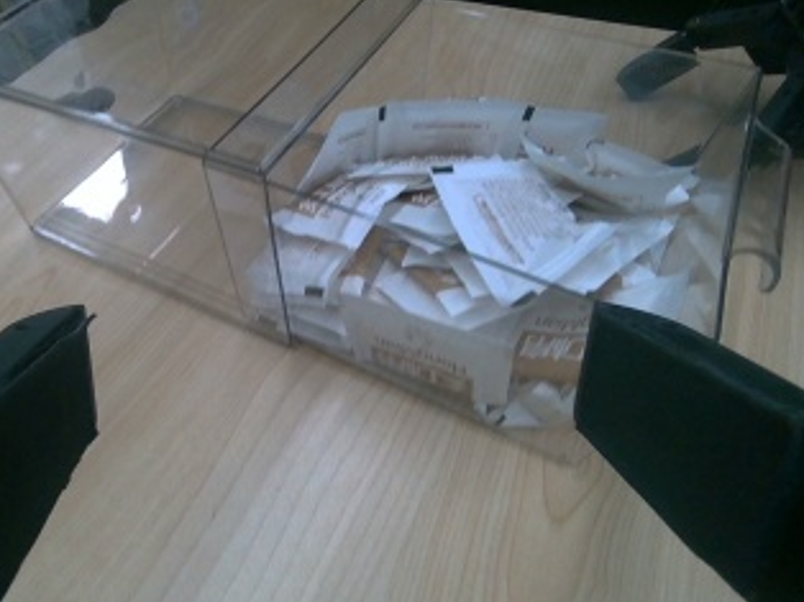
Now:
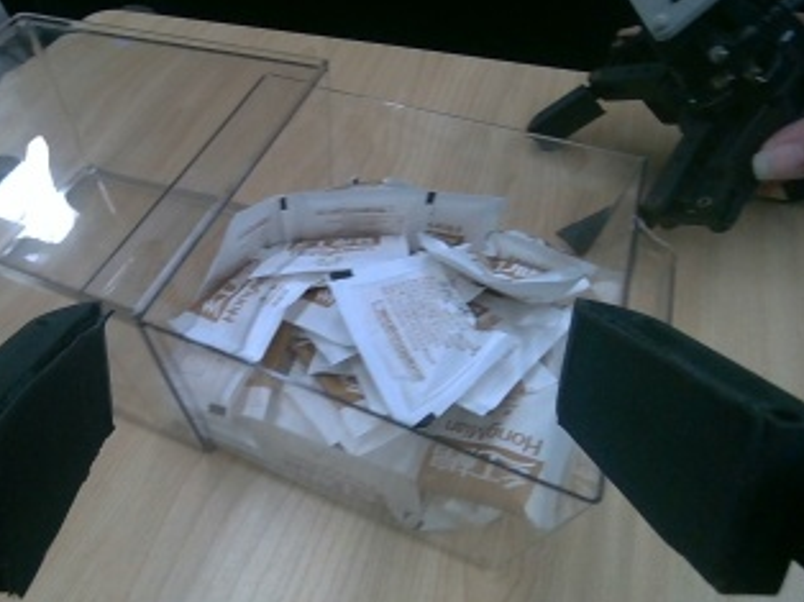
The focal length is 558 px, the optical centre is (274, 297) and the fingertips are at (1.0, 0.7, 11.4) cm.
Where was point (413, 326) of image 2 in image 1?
[513, 218]
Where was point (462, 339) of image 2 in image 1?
[561, 230]
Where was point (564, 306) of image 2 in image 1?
[660, 217]
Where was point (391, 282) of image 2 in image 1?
[491, 180]
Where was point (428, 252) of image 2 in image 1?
[528, 157]
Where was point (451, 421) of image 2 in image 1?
[541, 317]
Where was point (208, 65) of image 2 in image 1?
[305, 2]
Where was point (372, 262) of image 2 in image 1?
[471, 163]
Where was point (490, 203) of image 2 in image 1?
[588, 121]
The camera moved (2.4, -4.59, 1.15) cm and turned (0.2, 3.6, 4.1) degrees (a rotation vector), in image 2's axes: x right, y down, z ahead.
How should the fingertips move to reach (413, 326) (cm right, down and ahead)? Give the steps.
Match in image 1: (513, 218)
Lens distortion: small
With the camera's turn undone = (513, 218) rotated by (-0.2, -3.6, -4.1) degrees = (466, 207)
Parallax in y = 207 - 326 = -119 px
Pixels from centre = 207 - 297 = -90 px
Depth = (focal length * move down - pixels from centre * move ahead) / parallax = (558 * (-4.59) - (-90) * 1.15) / (-119) = (-2561.22 - (-103.5)) / (-119) = -2457.72 / (-119) = 20.7 cm
Right of the camera = (x - centre x) * depth / focal length = (413 - 274) * 20.7 / 558 = 5.2 cm
Down from the camera = (y - centre y) * depth / focal length = (326 - 297) * 20.7 / 558 = 1.1 cm
From the fingertips = (right, down, depth) - fingertips = (5.2, 1.1, 20.7) - (1.0, 0.7, 11.4) = (4.2, 0.4, 9.3) cm
If I closed now, would that point be between the fingertips? no
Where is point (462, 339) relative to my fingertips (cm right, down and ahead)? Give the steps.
Match in image 1: (561, 230)
Lens distortion: small
With the camera's turn undone = (561, 230) rotated by (-0.2, -3.6, -4.1) degrees = (513, 215)
Parallax in y = 215 - 339 = -124 px
Pixels from centre = 215 - 297 = -82 px
Depth = (focal length * move down - pixels from centre * move ahead) / parallax = (558 * (-4.59) - (-82) * 1.15) / (-124) = (-2561.22 - (-94.3)) / (-124) = -2466.92 / (-124) = 19.9 cm
Right of the camera = (x - centre x) * depth / focal length = (462 - 274) * 19.9 / 558 = 6.7 cm
Down from the camera = (y - centre y) * depth / focal length = (339 - 297) * 19.9 / 558 = 1.5 cm
From the fingertips = (right, down, depth) - fingertips = (6.7, 1.5, 19.9) - (1.0, 0.7, 11.4) = (5.7, 0.8, 8.5) cm
If I closed now, would that point be between the fingertips? no
